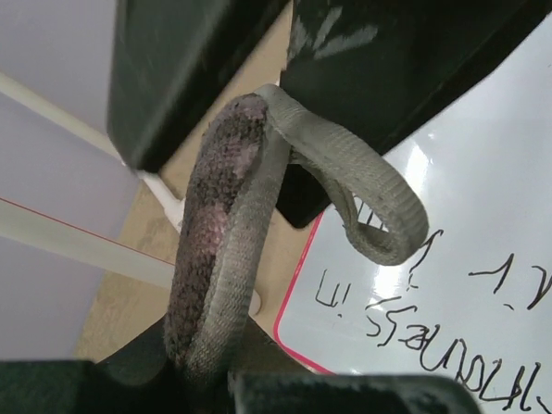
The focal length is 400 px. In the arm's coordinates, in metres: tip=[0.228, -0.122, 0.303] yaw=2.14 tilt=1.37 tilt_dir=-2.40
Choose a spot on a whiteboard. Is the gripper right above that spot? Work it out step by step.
Whiteboard: pixel (491, 314)
Going straight down, the gripper lands at: (435, 366)
Gap right in the image: about 0.053 m
Gap up in the image: about 0.037 m
Image right, in the arm's axes = (cos(yaw), sin(yaw)) = (cos(2.14), sin(2.14)) = (-0.539, 0.842)
Image up, in the arm's axes = (-sin(yaw), cos(yaw)) = (-0.842, -0.539)
Move = gap right * image right + gap up * image up = 0.053 * (-0.539, 0.842) + 0.037 * (-0.842, -0.539) = (-0.060, 0.025) m
Goal = tip + move = (0.228, -0.122) + (-0.060, 0.025) = (0.168, -0.097) m
Length of the move = sqrt((-0.060)^2 + 0.025^2) = 0.065 m
Lined up (within 0.02 m)? 0.065 >= 0.02, so no
